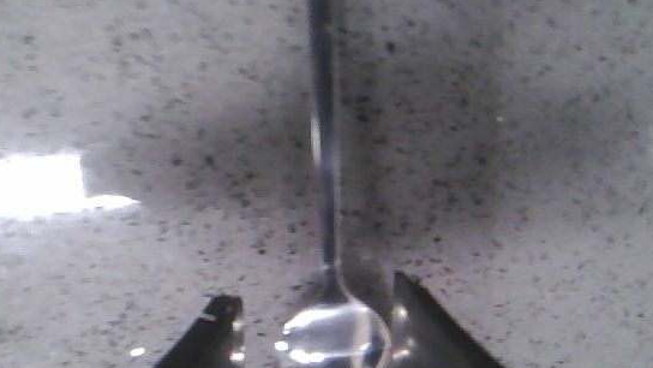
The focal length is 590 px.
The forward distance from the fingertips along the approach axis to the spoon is 6 cm.
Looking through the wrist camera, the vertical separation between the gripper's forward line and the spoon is 4 cm down.
